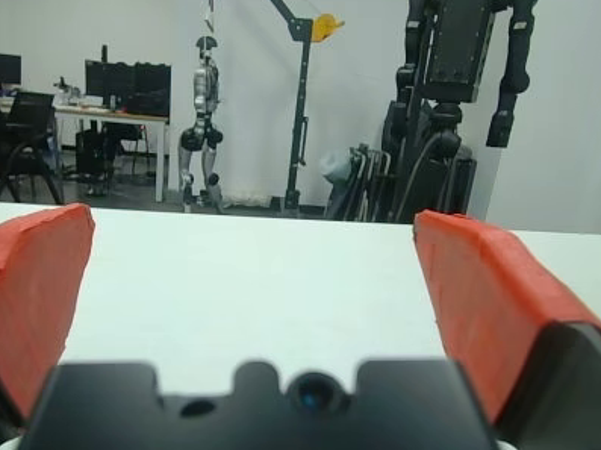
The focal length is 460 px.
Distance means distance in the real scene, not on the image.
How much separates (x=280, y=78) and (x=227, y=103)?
0.363m

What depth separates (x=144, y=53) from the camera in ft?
13.890

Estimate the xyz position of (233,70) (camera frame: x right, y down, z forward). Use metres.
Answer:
(-0.414, -0.947, 2.862)

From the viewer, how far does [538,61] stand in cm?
217.2

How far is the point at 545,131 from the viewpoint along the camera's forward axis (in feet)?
7.336

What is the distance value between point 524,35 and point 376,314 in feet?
2.803

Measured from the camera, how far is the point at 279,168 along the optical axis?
2.997 m

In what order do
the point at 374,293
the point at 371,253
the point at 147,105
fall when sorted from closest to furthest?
the point at 374,293, the point at 371,253, the point at 147,105

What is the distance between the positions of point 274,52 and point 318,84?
32.9 cm

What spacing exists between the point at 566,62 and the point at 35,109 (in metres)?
2.753

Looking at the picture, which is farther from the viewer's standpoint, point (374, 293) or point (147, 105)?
point (147, 105)

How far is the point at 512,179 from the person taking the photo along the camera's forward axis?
2.285 metres

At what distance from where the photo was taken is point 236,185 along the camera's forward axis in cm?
302.6

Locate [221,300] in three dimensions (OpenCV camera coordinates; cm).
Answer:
(-7.1, 6.9, 40.4)

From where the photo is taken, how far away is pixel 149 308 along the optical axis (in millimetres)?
372

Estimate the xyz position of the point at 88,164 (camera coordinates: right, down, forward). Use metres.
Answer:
(-1.775, -0.511, 3.717)

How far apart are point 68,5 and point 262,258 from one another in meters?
4.613

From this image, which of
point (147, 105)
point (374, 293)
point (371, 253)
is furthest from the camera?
point (147, 105)

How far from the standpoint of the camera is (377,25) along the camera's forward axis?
286.1cm

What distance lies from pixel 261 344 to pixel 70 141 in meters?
3.924

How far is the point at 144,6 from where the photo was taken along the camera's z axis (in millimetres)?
4155

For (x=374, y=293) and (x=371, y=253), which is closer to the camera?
(x=374, y=293)
